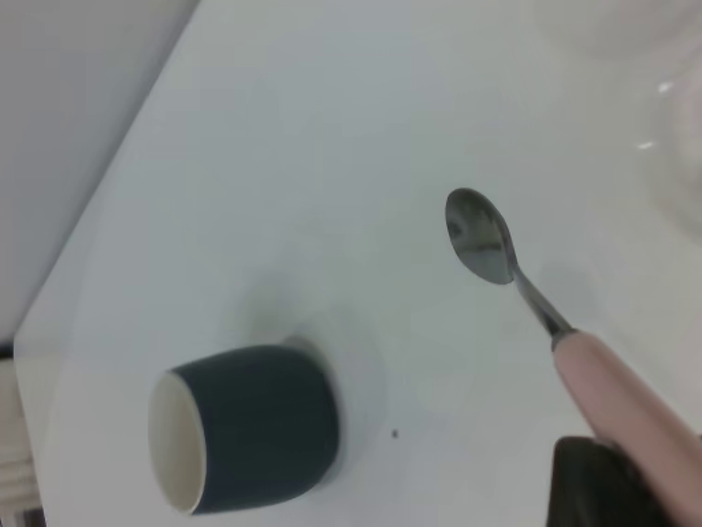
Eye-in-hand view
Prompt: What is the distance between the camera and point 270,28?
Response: Depth: 51.1 cm.

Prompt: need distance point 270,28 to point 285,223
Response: Just about 12.0 cm.

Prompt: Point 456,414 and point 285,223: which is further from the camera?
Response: Point 285,223, by depth.

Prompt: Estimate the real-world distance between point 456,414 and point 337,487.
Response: Looks like 11.8 cm.

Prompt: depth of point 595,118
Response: 33.1 cm.

